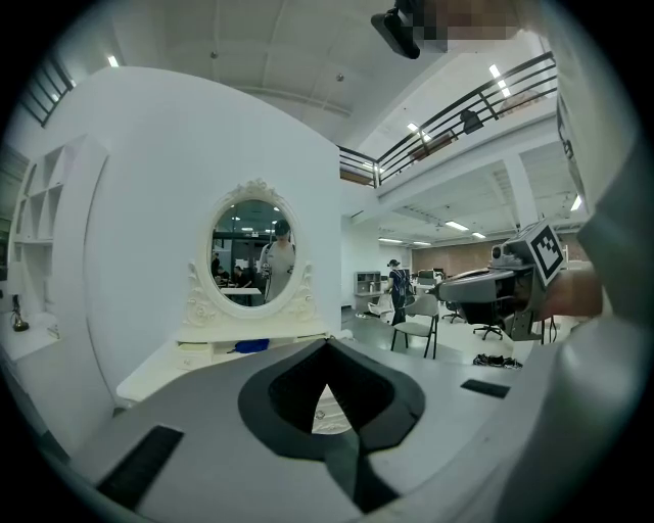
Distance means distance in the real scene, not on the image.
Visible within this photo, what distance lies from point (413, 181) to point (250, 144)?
9.177ft

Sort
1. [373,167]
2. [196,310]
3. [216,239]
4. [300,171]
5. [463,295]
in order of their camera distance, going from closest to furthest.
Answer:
[463,295] → [196,310] → [216,239] → [300,171] → [373,167]

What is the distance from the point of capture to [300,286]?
81.0 centimetres

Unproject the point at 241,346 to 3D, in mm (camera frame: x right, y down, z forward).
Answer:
(-400, 405, 614)

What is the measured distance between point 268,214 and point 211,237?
32.4 cm

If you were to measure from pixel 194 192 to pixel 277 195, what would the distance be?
439mm

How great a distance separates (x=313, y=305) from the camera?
827 millimetres

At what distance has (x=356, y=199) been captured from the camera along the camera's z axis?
311.1 centimetres

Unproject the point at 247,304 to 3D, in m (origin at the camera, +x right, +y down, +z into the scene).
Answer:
(-0.416, 0.234, 0.741)

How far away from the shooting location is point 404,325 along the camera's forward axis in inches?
72.36

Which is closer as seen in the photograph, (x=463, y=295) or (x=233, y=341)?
(x=463, y=295)

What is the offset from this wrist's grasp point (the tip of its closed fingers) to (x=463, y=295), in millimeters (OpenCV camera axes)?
(164, -8, 46)

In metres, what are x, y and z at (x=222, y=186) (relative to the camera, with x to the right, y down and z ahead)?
(-0.538, -0.378, 0.659)

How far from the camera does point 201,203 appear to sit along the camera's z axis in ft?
2.043

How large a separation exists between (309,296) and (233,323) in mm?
413

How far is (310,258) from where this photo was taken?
2.781ft

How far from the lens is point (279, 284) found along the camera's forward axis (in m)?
0.809

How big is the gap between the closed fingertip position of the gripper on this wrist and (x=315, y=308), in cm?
75.8

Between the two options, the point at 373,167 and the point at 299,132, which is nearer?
the point at 299,132

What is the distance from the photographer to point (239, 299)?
731 mm

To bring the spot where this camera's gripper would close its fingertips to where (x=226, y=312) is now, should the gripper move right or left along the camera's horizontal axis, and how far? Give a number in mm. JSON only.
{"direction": "left", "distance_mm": 496}

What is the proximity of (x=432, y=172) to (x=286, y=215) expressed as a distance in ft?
8.653

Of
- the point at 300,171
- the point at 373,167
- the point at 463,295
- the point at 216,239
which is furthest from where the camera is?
the point at 373,167

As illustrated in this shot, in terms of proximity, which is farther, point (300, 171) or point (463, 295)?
point (300, 171)

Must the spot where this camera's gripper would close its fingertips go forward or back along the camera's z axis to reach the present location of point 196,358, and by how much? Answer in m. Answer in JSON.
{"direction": "forward", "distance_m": 0.307}

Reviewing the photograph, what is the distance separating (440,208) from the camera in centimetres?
341.2

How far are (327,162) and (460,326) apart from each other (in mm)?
4267
